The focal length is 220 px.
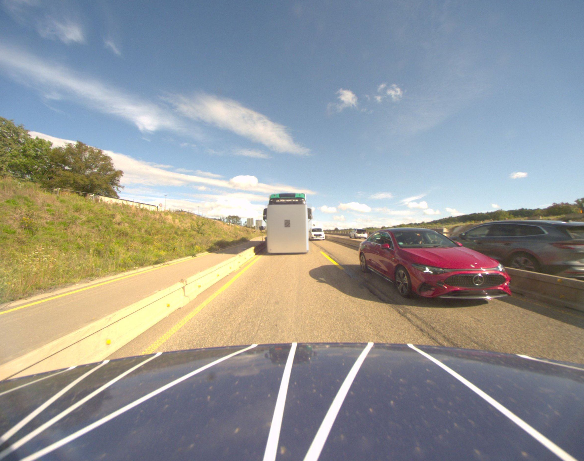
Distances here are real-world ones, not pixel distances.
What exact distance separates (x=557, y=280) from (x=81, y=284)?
1253 centimetres

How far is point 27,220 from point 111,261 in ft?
14.0

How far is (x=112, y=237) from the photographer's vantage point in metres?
13.1

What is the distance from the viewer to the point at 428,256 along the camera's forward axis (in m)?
5.32

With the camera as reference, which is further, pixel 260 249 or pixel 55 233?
pixel 260 249

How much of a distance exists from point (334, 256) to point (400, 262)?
7.24m

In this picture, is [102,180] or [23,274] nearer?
[23,274]

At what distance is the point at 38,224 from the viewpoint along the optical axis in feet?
32.8

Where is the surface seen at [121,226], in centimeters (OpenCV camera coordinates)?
(-1193, -30, 1603)

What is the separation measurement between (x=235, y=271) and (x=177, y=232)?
49.8 feet

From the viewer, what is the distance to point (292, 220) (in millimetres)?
13063

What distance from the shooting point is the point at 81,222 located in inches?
528

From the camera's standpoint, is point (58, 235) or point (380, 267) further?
point (58, 235)

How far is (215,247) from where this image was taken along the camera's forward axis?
18.4 m

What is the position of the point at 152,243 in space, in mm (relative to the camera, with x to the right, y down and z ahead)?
(-9221, 850, 15043)

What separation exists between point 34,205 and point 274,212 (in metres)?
13.2

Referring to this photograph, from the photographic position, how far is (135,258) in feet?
35.7

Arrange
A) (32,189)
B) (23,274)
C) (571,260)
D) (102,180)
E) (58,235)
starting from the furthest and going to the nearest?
1. (102,180)
2. (32,189)
3. (58,235)
4. (23,274)
5. (571,260)

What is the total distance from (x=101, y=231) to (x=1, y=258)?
6590 millimetres

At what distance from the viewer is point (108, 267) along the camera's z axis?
346 inches

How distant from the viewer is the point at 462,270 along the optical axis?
16.5ft

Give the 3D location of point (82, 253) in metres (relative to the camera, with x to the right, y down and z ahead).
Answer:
(-9.66, 1.07, 10.55)

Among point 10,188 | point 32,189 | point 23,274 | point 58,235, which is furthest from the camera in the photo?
point 32,189
